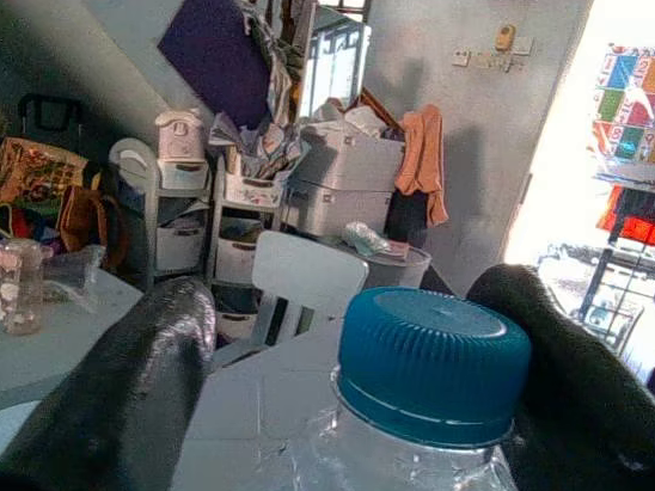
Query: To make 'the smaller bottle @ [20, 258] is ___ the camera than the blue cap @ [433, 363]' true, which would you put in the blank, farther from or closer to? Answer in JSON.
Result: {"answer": "farther from"}
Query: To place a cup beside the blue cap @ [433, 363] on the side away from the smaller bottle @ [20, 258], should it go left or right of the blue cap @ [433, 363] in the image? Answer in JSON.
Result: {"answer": "right"}
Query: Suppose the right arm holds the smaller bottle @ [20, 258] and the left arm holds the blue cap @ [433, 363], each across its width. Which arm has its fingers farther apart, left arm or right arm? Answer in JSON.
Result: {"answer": "right arm"}
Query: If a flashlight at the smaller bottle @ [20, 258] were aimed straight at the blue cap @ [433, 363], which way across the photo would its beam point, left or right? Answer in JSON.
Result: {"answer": "right"}
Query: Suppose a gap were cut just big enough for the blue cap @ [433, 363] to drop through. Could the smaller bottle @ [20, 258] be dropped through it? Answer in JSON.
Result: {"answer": "no"}
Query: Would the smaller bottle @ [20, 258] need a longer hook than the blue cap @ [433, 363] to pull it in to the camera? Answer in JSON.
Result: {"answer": "yes"}
